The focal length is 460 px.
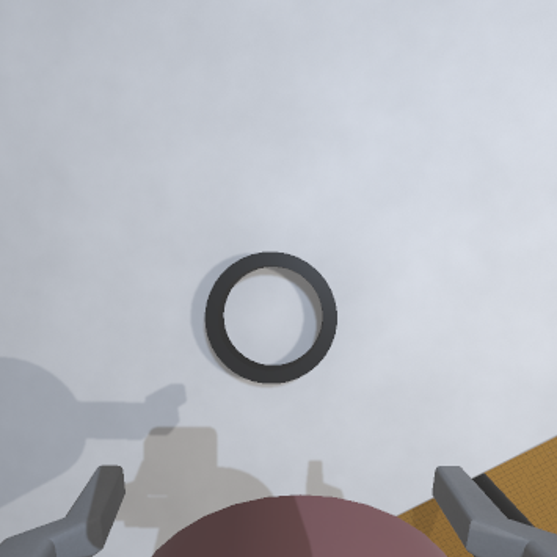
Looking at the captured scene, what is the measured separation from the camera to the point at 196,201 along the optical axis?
14.12 inches

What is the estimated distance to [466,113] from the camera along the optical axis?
13.71 inches

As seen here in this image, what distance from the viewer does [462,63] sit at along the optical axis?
0.349 m

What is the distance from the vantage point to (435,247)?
34.7cm

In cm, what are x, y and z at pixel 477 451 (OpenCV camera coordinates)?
(14.7, 13.1, 34.2)

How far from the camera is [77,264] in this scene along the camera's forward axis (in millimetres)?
364

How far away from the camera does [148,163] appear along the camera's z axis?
1.186 ft

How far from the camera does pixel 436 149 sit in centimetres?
34.9

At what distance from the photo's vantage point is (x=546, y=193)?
344 mm

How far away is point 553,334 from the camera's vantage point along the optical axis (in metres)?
0.341

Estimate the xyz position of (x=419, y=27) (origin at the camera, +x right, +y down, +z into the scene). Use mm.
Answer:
(94, -168, 352)
